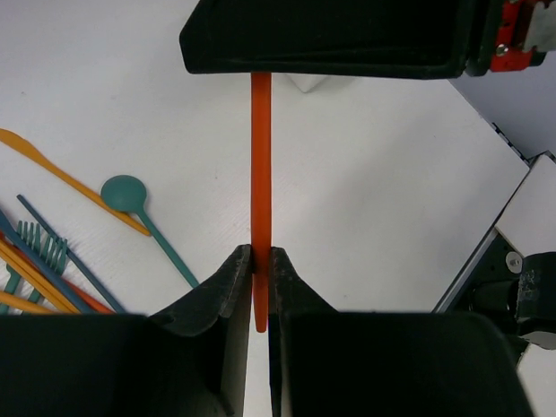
For this photo, is the spot at pixel 116,24 or the spot at pixel 339,11 closer to the camera?
Answer:
The spot at pixel 339,11
How far is the red-orange utensil at 260,173 from me, looking through this camera?
Answer:
125 mm
please estimate depth for the spot at pixel 153,39
Answer:
412 mm
Camera-to-spot at pixel 270,247 range?
Answer:
139 mm
How far are the spot at pixel 153,39 and the red-orange utensil at 260,173 from each other?
Answer:
370 mm
Find the depth of the spot at pixel 19,210.
Answer:
321 mm
